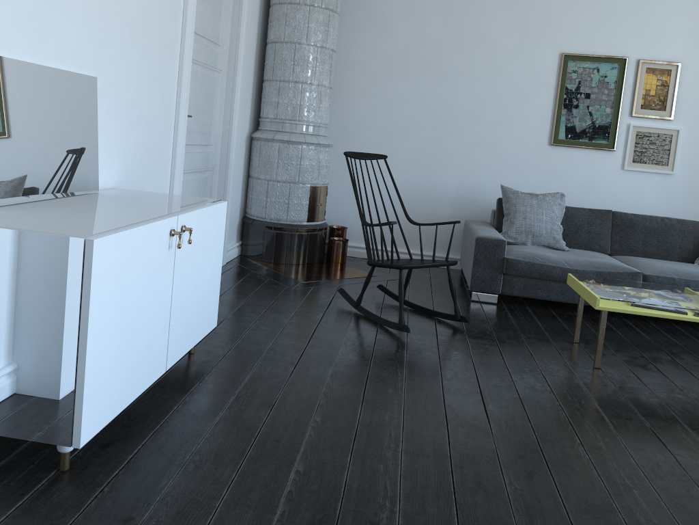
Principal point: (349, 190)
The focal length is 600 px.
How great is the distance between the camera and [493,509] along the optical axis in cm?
185

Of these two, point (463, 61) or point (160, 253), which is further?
point (463, 61)

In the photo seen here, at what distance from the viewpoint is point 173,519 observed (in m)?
1.65

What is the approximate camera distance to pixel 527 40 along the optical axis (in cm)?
533

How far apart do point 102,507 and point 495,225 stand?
13.0ft

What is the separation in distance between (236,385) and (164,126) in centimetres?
157

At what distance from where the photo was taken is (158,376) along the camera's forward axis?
7.39ft

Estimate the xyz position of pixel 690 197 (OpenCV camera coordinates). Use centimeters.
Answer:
(299, 6, 527)

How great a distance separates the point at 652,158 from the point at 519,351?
2806 millimetres

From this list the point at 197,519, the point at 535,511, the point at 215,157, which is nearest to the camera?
the point at 197,519

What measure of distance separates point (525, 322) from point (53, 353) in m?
3.06

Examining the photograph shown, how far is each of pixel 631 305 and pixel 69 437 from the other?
2737 millimetres

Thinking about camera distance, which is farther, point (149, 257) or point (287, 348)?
point (287, 348)

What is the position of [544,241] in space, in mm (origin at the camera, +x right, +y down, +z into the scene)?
(1533, 400, 4730)

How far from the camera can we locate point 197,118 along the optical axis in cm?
405

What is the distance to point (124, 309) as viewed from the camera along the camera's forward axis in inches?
75.4

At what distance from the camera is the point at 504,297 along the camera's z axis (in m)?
4.65

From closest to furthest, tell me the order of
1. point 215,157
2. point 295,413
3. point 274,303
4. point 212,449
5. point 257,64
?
point 212,449
point 295,413
point 274,303
point 215,157
point 257,64

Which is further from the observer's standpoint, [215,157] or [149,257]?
[215,157]

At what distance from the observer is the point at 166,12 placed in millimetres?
3266

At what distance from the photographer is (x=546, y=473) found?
2.09m

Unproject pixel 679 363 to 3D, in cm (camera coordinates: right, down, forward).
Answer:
(190, 99, 345)

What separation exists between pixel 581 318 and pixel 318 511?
94.6 inches
